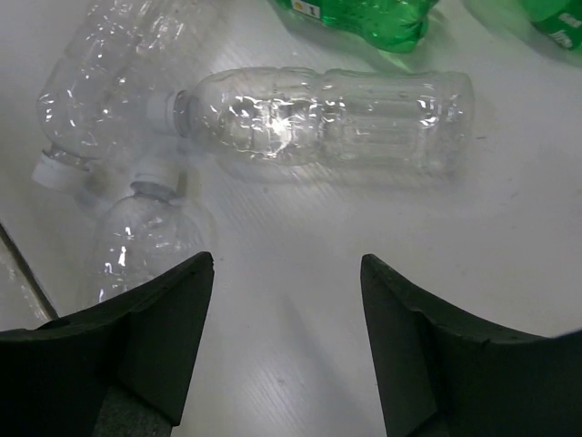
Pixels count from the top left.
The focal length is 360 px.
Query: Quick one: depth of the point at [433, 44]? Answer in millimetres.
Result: 264 millimeters.
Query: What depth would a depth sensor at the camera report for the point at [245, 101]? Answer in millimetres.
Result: 227 millimeters.
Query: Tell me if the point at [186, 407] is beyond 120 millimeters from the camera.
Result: Yes.
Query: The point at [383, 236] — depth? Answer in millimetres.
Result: 258 millimeters.
